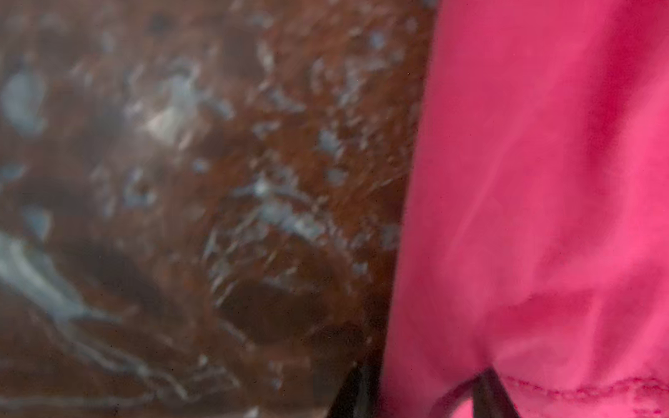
depth at the spot at [365, 54]: 6.6 cm
depth reading for the spot at [332, 74]: 6.7 cm
the spot at [365, 54] to the spot at [469, 230] straight line: 3.5 cm
